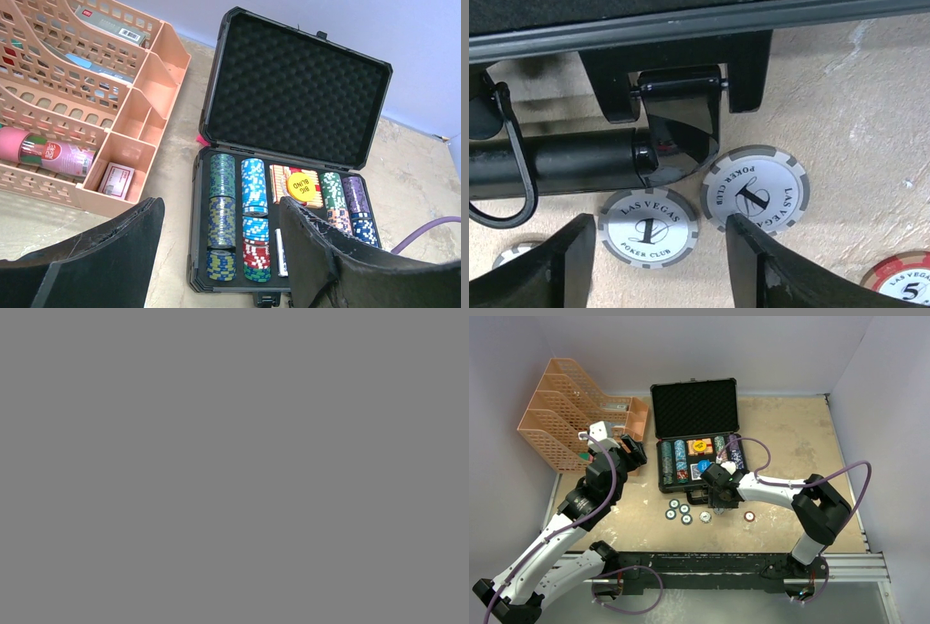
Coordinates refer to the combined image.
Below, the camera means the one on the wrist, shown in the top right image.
<question>For the next grasp on the red chip at (x=911, y=280), shift left or shift right? Format: JSON</question>
<answer>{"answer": "right"}</answer>
<question>Measure how far the handle at (x=498, y=167) is from the gripper's fingertips. I need it in inches. Format: JSON</question>
<answer>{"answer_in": 2.4}</answer>
<question>L/R offset to the grey-white chip at (x=648, y=227) from the tips? I need it in inches. Format: JSON Use signs: + is right.</question>
<answer>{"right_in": -0.2}</answer>
